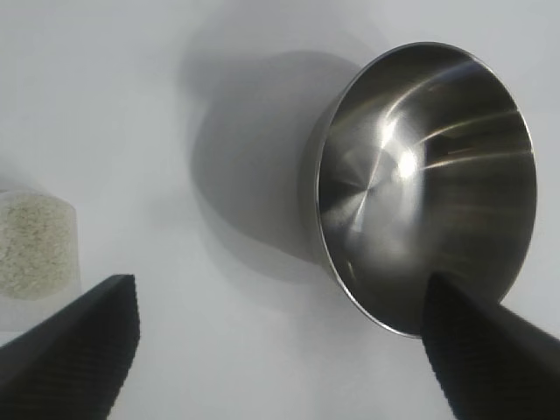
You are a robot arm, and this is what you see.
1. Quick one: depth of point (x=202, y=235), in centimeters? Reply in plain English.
Relative to the camera, point (x=202, y=235) sits at a depth of 33.5 centimeters.
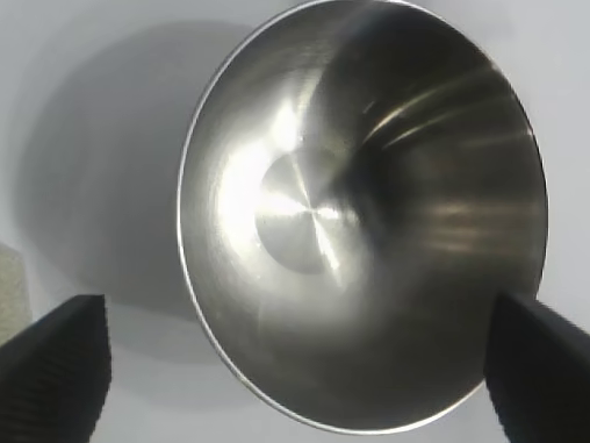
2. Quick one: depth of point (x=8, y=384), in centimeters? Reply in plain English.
Relative to the camera, point (x=8, y=384) sits at a depth of 8.8 centimeters.
